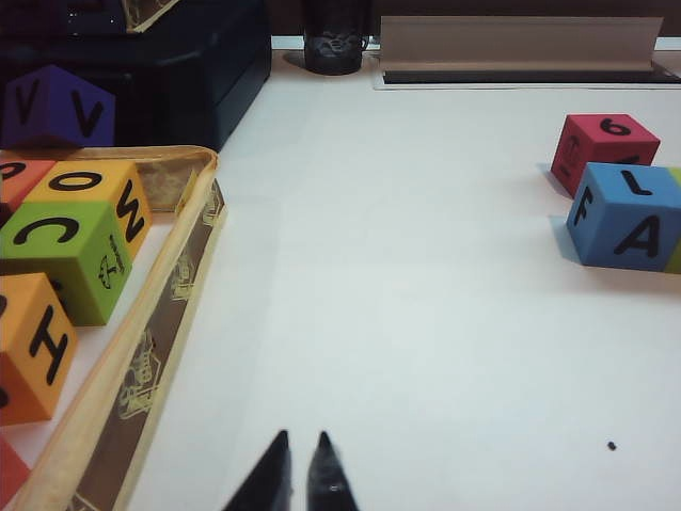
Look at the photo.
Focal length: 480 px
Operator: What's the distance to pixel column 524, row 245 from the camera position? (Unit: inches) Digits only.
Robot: 13.3
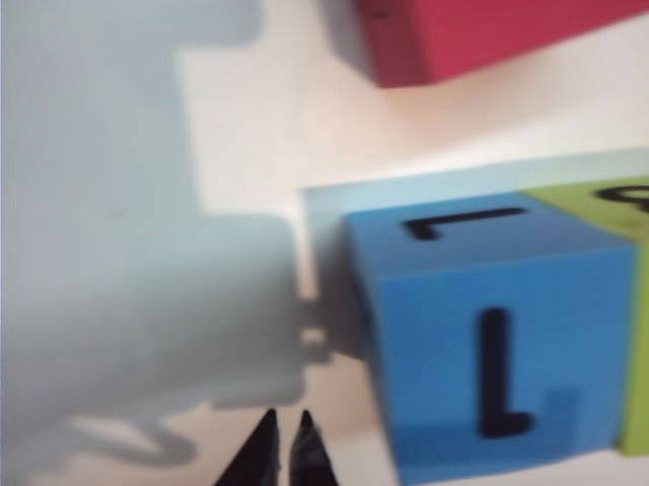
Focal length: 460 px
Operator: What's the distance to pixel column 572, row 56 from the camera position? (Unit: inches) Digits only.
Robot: 4.9
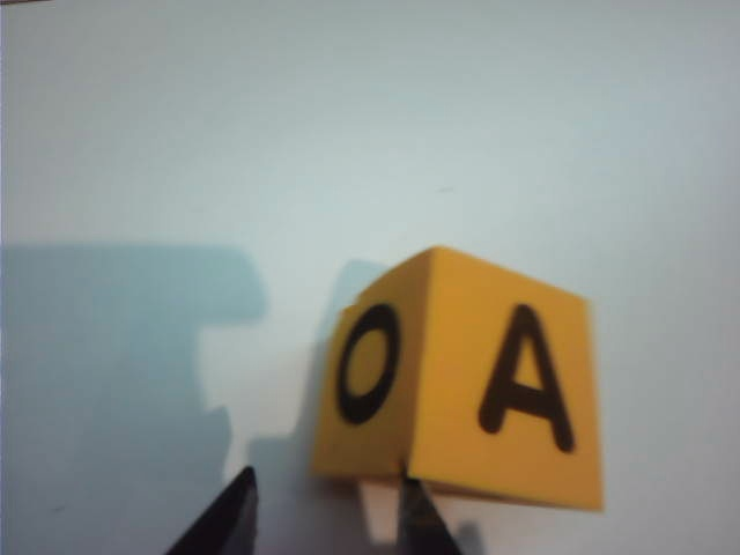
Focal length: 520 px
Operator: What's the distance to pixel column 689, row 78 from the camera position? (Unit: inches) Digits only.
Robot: 8.3
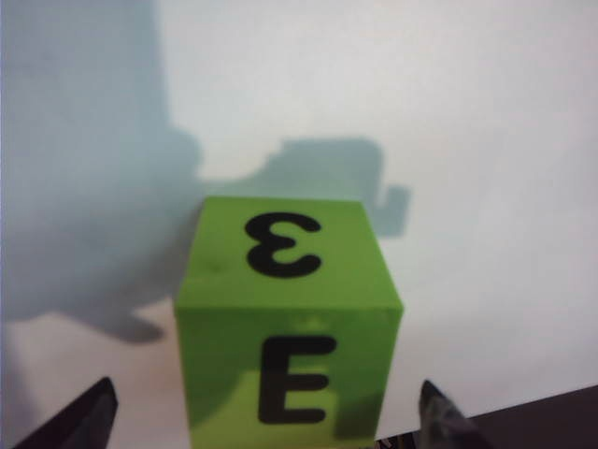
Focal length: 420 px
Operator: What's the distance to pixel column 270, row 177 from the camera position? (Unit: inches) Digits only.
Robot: 5.2
